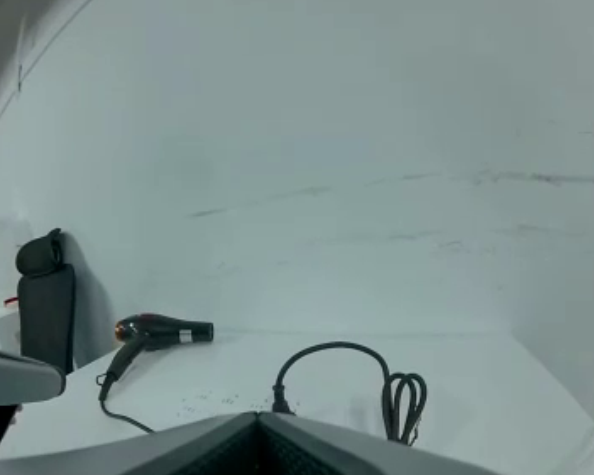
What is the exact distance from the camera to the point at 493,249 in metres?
0.437

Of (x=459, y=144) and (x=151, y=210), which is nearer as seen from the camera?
(x=459, y=144)

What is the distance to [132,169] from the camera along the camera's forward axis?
2.173 ft

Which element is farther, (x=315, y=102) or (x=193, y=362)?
(x=315, y=102)

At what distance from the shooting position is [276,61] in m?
0.538

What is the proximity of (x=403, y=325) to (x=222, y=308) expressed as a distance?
420 millimetres

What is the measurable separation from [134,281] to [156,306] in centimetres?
11.3

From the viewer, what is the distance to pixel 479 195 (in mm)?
442

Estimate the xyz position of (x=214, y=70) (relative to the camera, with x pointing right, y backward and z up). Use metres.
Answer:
(-0.190, -0.578, 0.421)

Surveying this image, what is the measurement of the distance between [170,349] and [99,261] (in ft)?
1.619

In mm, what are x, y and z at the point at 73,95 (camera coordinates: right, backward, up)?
(-833, -751, 608)

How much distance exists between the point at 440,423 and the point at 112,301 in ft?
3.109

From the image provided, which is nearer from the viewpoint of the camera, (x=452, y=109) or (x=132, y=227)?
(x=452, y=109)

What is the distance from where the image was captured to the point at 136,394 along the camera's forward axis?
32.0 cm

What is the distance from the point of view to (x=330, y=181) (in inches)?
20.37

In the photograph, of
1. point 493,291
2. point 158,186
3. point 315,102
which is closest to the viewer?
point 493,291

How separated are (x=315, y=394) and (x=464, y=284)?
1.157ft

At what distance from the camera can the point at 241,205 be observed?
22.51 inches

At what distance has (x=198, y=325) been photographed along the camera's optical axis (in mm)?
523

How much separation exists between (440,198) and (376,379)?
0.343m

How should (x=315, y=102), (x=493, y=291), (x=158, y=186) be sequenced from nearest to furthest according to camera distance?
(x=493, y=291)
(x=315, y=102)
(x=158, y=186)

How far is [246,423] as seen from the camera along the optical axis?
0.083 metres

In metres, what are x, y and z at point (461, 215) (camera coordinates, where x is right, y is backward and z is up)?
(0.306, -0.453, 0.050)
